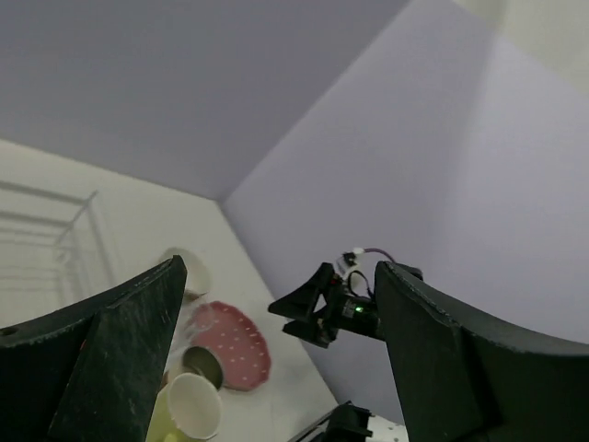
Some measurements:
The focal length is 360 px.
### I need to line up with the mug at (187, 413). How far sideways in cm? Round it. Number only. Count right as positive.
-13

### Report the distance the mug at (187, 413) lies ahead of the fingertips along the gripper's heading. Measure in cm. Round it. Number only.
2

